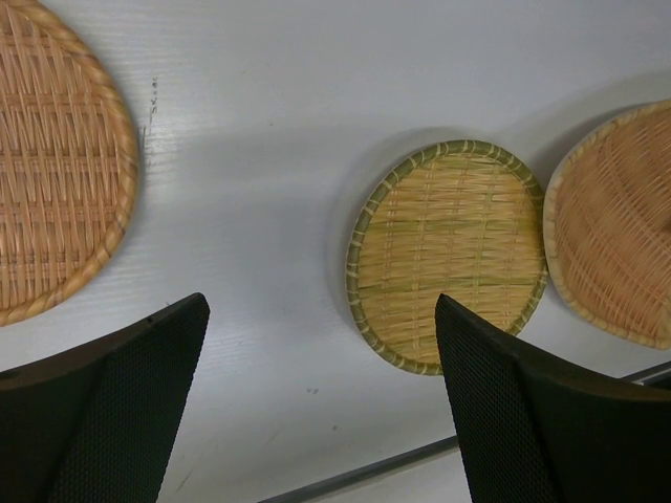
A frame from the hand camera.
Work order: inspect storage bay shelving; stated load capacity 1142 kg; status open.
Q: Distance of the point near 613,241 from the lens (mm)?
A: ~365 mm
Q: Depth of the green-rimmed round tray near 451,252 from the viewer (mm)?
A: ~314 mm
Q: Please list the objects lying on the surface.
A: A green-rimmed round woven tray, an orange-tan round woven tray and a brownish round woven item.
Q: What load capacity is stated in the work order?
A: 1142 kg
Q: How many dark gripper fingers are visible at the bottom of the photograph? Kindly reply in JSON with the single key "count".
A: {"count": 2}
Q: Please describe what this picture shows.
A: The picture shows round woven items resting on a pale surface, viewed from above between the dark fingers of a gripper.
